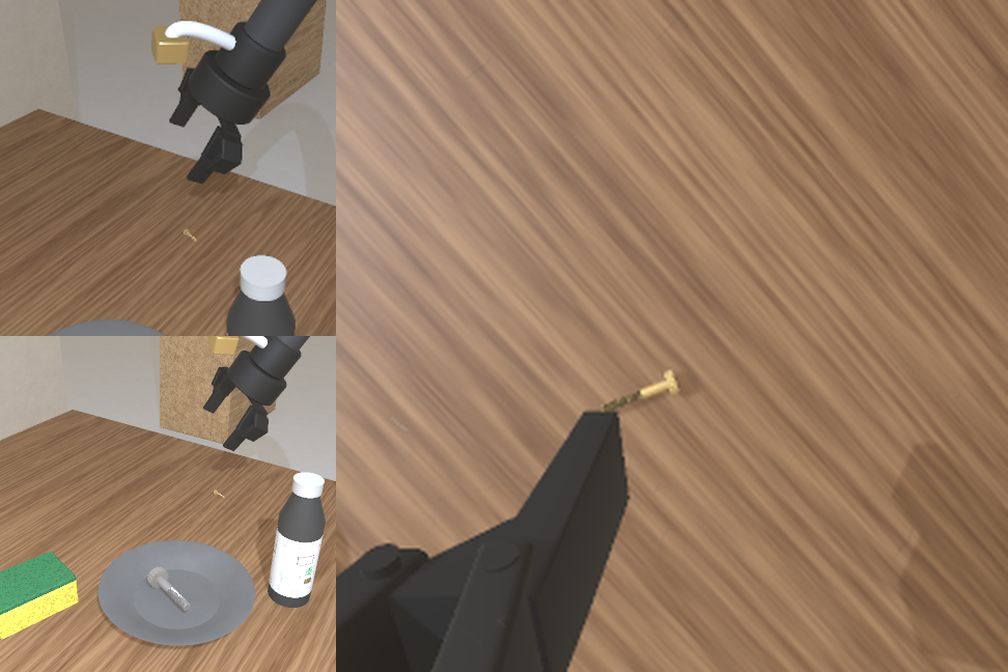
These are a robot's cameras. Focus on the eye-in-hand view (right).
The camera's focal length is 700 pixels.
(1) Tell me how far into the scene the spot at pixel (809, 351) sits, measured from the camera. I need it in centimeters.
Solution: Roughly 22.2cm.
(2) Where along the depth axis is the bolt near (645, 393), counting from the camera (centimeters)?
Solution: Roughly 21.5cm.
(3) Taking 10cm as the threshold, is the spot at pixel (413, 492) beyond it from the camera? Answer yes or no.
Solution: Yes.
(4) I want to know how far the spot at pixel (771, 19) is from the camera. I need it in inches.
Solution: Roughly 8.8in.
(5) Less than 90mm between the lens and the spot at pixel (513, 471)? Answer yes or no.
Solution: No.
